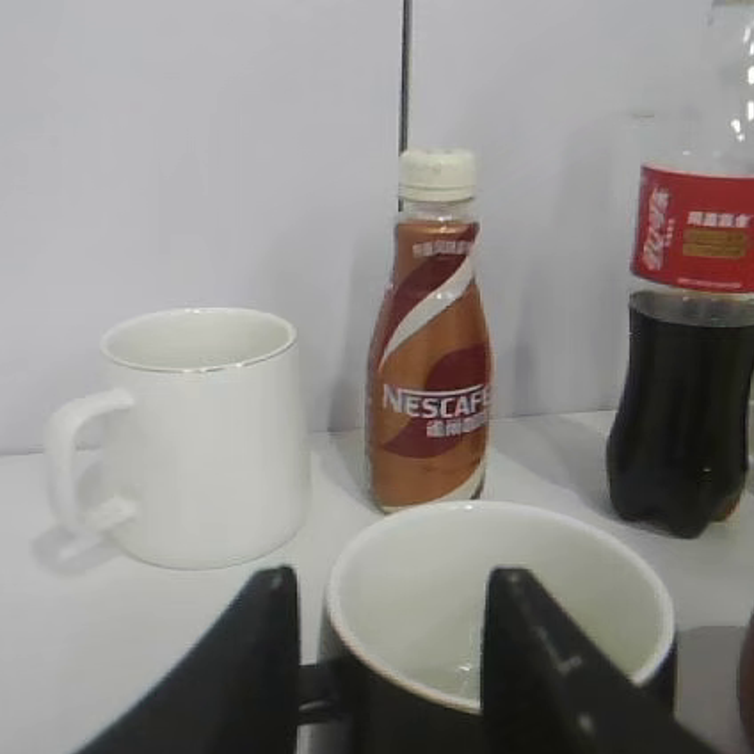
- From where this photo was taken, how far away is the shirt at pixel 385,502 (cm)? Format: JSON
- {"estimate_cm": null}
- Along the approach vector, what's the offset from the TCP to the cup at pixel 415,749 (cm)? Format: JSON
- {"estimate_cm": 3.8}
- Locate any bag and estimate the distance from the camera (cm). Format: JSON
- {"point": null, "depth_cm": null}
